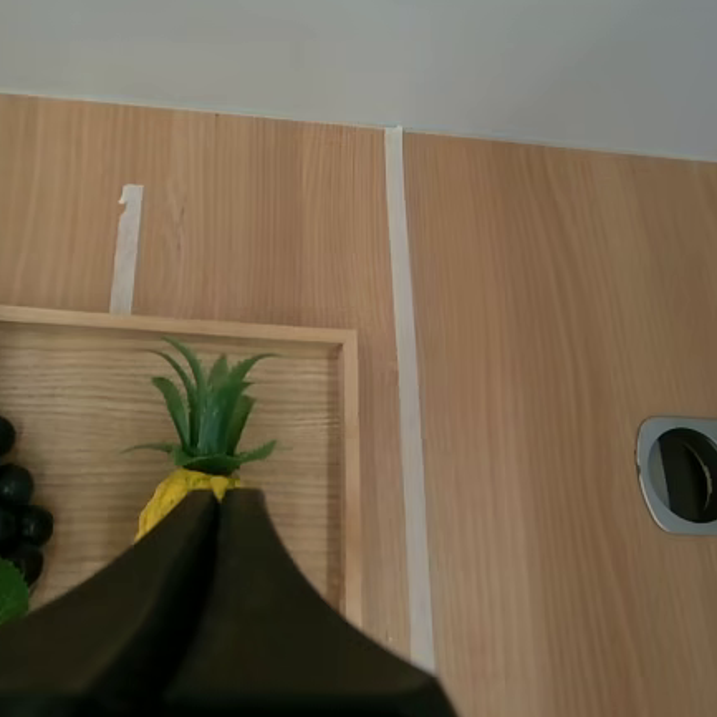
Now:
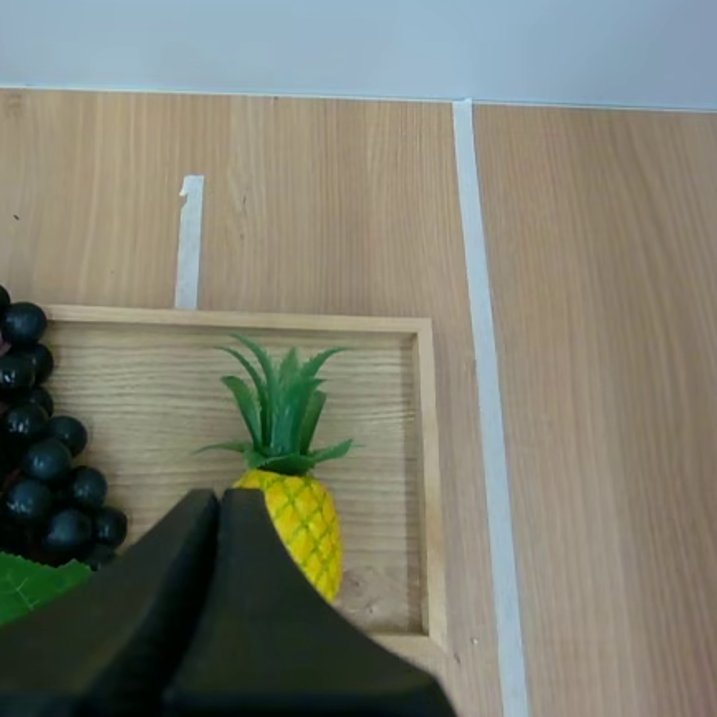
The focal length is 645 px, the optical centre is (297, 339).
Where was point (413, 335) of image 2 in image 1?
[339, 345]
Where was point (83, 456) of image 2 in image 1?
[11, 454]
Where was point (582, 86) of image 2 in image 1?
[503, 121]
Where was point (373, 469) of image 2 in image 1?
[297, 472]
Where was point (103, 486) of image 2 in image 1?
[30, 484]
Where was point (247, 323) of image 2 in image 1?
[180, 329]
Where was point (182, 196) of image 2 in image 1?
[121, 204]
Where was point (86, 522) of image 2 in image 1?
[11, 519]
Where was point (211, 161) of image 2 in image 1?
[151, 172]
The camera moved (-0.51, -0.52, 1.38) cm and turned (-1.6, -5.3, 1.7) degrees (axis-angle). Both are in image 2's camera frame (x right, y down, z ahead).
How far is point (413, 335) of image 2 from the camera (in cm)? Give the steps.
Same point in image 1: (339, 345)
Lens distortion: small
With the camera's turn undone = (339, 345) rotated by (1.6, 5.3, -1.7) degrees = (399, 325)
Parallax in x = 399 - 413 = -14 px
Pixels from centre = 399 - 297 = 102 px
Depth = (focal length * move right - pixels from centre * move ahead) / parallax = (645 * (-0.51) - 102 * 1.38) / (-14) = (-328.95 - 140.76) / (-14) = -469.71 / (-14) = 33.6 cm
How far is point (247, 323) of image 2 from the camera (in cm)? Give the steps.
Same point in image 1: (180, 329)
Lens distortion: small
With the camera's turn undone = (180, 329) rotated by (1.6, 5.3, -1.7) degrees = (240, 314)
Parallax in y = 314 - 323 = -9 px, too small to triangulate
Depth ~ 32.7 cm
